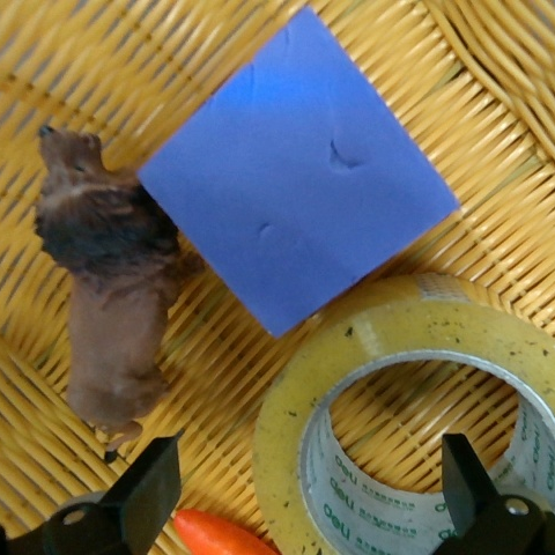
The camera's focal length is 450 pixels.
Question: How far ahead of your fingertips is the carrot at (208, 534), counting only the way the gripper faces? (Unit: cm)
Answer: 1.1 cm

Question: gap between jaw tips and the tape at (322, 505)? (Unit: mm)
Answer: 23 mm

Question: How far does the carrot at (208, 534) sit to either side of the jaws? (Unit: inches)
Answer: 1.7 in to the left

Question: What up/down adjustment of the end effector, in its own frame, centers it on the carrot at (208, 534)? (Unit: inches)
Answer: 1.8 in down

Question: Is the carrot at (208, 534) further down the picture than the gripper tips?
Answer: yes

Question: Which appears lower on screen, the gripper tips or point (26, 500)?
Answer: point (26, 500)

